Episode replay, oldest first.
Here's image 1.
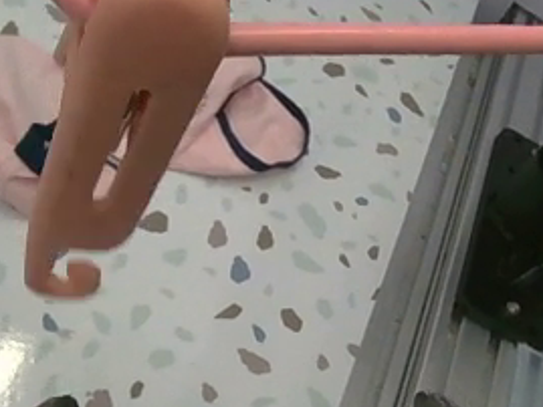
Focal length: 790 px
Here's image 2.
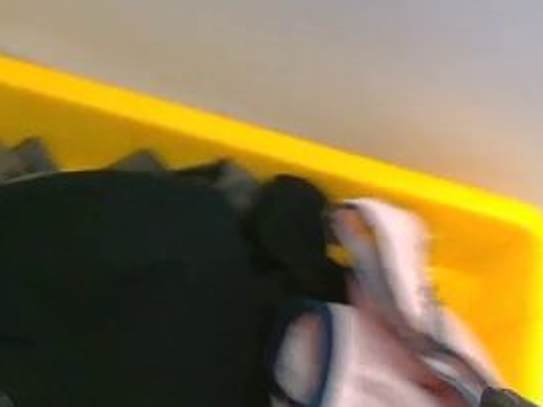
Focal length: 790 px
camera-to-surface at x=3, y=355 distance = 26.4 cm
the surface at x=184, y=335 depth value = 26.0 cm
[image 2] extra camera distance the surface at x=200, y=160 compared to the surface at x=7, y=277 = 5.4 cm
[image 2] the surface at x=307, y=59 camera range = 32.1 cm
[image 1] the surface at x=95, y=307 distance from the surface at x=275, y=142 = 18.3 cm
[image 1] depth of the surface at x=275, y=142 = 53.7 cm
